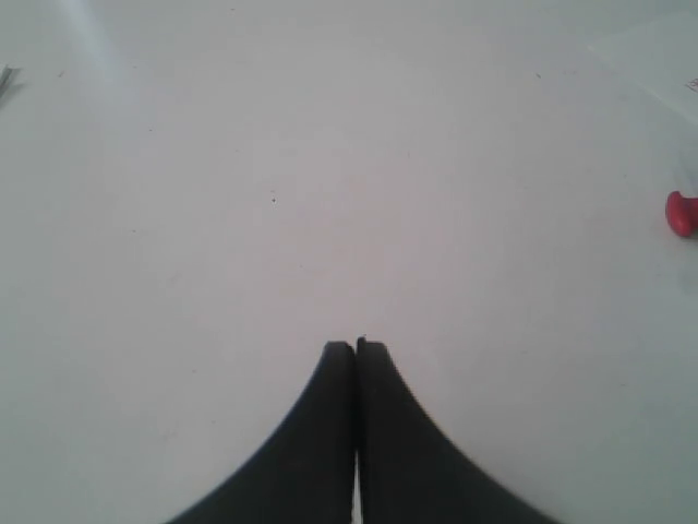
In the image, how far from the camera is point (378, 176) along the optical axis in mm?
322

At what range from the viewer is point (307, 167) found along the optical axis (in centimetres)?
33.3

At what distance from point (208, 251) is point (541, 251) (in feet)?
0.570

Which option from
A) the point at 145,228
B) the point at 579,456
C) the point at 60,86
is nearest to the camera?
the point at 579,456

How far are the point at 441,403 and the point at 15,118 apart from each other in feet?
1.199

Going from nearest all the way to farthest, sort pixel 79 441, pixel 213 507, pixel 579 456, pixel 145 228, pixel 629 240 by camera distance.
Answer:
1. pixel 213 507
2. pixel 579 456
3. pixel 79 441
4. pixel 629 240
5. pixel 145 228

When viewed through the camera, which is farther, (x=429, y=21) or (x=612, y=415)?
(x=429, y=21)

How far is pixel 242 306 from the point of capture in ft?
0.867

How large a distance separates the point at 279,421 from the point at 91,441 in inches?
3.09

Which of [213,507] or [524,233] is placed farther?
[524,233]

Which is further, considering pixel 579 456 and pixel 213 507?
pixel 579 456

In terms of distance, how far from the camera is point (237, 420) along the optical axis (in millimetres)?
225

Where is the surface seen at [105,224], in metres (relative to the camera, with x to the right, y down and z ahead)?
(-0.140, -0.008, 0.312)

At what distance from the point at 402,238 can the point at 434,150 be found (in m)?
0.077

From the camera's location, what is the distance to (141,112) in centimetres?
38.9

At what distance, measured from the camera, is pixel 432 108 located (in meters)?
0.366

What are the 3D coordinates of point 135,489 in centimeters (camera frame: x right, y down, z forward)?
(-8.2, 9.7, 21.0)

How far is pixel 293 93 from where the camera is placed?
15.48 inches

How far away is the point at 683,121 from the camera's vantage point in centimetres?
32.8

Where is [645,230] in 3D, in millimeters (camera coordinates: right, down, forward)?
(151, -3, 274)

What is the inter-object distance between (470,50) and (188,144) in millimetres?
224

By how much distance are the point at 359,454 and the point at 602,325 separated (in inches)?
7.15

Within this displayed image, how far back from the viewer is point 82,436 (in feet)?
0.742
